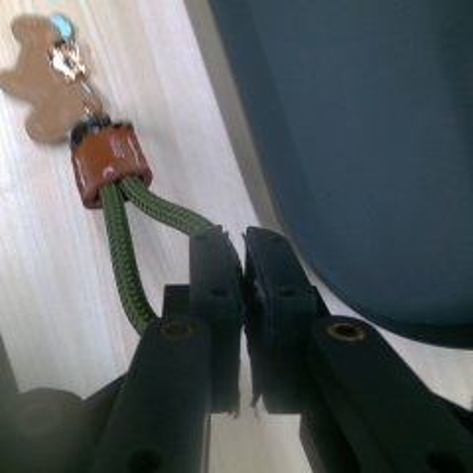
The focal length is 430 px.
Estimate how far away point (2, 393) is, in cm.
28.1
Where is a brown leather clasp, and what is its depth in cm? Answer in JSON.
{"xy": [109, 164], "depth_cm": 15.8}
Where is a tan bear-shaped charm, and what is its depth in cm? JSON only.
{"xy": [38, 83], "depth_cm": 19.0}
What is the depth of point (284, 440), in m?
0.209
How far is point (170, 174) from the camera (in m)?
0.193
